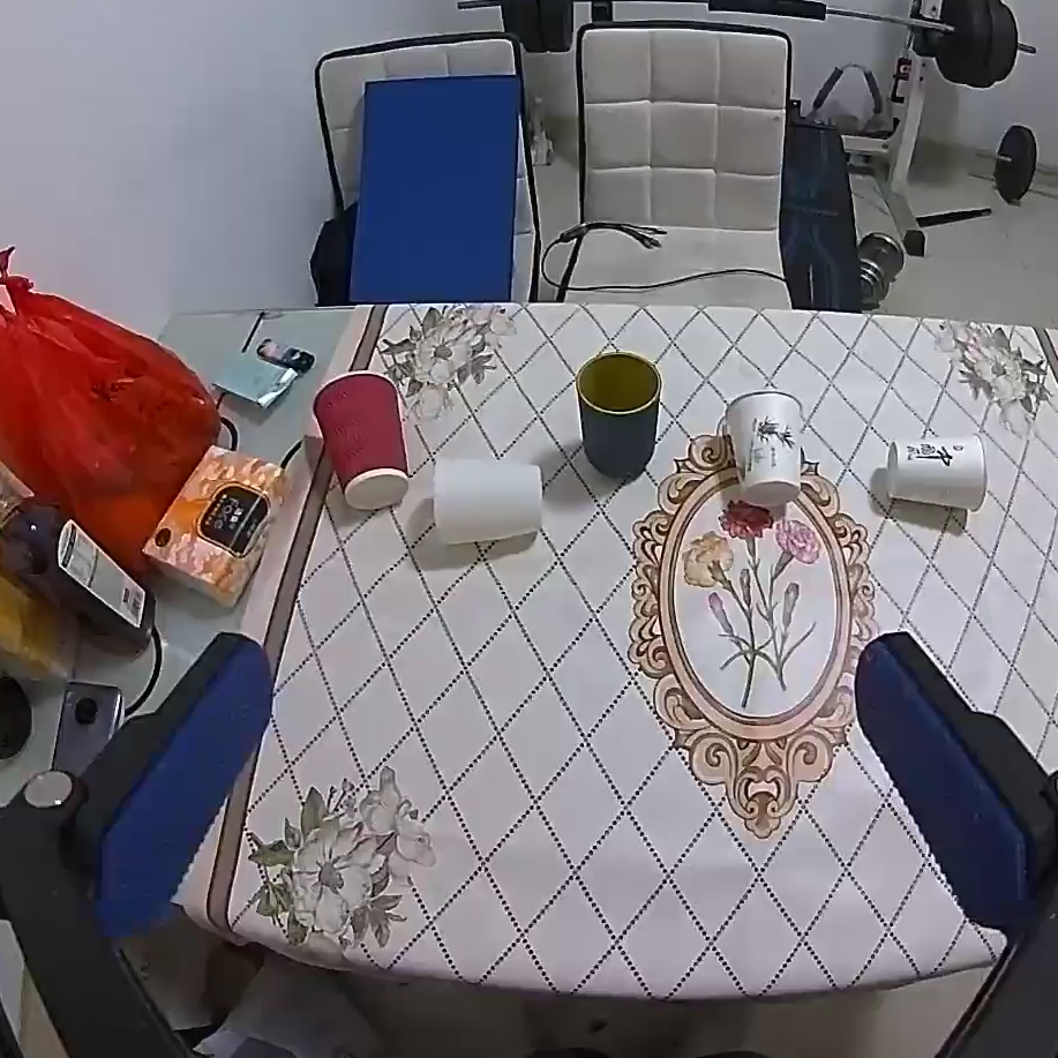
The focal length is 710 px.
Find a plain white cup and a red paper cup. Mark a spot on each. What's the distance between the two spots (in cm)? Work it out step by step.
Plain white cup: at (487, 502), depth ≈ 58.5 cm
Red paper cup: at (359, 440), depth ≈ 62.4 cm
Gap in the image plane ≈ 13.1 cm
Depth gap = 62.4 − 58.5 = 3.9 cm
Straight-line distance = √(gap in the image plane² + depth gap²) = √(13.1² + 3.9²) = 13.7 cm
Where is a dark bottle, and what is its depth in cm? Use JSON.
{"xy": [65, 555], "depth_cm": 46.5}
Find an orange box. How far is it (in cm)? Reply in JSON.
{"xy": [215, 511], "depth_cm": 60.1}
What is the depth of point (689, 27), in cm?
112.9
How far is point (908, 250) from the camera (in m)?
1.984
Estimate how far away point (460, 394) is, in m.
0.742
